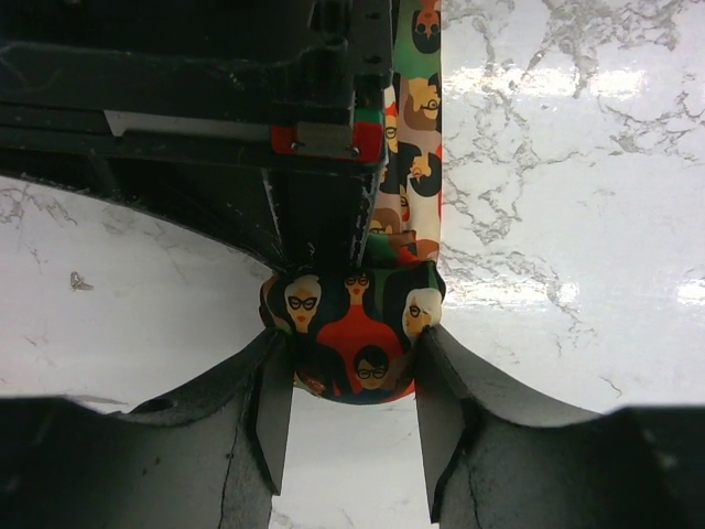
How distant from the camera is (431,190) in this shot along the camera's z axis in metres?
0.145

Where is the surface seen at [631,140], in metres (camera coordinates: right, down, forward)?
(0.099, -0.046, 0.156)

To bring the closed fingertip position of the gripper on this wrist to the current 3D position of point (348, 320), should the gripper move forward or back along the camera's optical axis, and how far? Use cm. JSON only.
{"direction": "back", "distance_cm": 2.4}

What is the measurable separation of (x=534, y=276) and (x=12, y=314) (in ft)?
0.695

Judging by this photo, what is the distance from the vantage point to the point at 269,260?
0.126 meters

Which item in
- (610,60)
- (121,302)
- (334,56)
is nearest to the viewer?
(334,56)

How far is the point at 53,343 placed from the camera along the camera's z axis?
0.179 metres

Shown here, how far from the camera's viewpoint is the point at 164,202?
10.3 cm

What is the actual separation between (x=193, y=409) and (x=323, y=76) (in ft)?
0.192

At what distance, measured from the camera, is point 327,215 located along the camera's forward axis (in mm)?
103

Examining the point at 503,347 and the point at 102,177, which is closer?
the point at 102,177

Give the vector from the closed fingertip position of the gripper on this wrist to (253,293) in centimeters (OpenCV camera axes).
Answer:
(-4.0, -0.8, 2.3)

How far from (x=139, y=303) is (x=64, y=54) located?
13.0 cm

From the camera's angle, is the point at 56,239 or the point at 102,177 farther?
the point at 56,239

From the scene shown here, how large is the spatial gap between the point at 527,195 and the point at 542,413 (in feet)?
0.373

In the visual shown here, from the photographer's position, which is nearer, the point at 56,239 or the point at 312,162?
the point at 312,162

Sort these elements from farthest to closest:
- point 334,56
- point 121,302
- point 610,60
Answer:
point 121,302 > point 610,60 > point 334,56

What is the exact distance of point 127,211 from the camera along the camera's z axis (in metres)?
0.164

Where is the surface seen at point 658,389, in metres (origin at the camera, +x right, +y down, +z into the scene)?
(0.128, 0.053, 0.183)

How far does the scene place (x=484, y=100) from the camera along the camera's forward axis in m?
0.153

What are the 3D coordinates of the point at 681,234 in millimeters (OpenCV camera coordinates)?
(124, -12, 165)

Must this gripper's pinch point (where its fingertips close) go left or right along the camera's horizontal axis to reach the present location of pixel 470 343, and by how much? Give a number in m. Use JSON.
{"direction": "right", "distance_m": 0.048}

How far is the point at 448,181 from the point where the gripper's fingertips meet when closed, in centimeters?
6.2

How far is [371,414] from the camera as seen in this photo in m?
0.186

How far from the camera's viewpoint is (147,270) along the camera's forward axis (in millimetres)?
170

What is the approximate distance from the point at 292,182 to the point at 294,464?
0.487 feet
